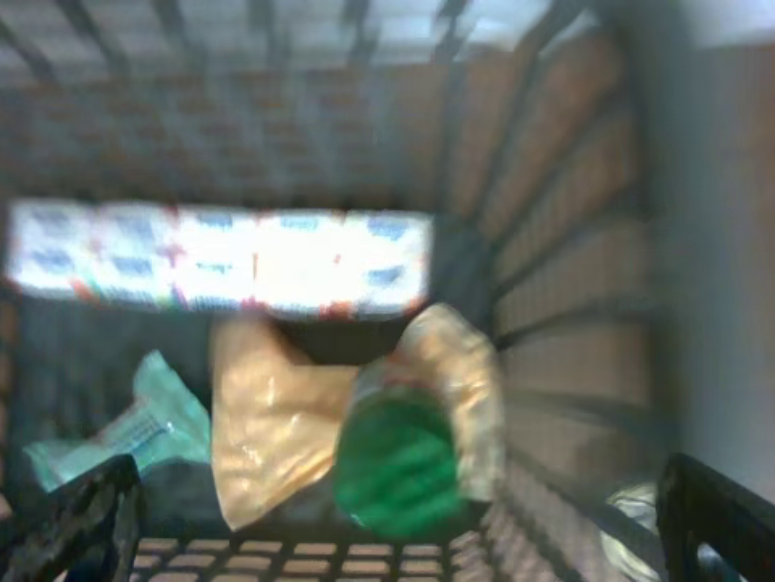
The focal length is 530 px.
- Relative to my fingertips, how far to the side is the container near column 439, row 107? (in cm)
- Right by 1.6 cm.
- What is the depth gap between the gripper fingertips and the container near column 439, row 107, along the approach direction only? (in cm)
- 21.3 cm.
- How much higher or lower than the tool line is the container near column 439, row 107, as seen by the wrist camera? (in cm)
- Up by 4.4 cm.
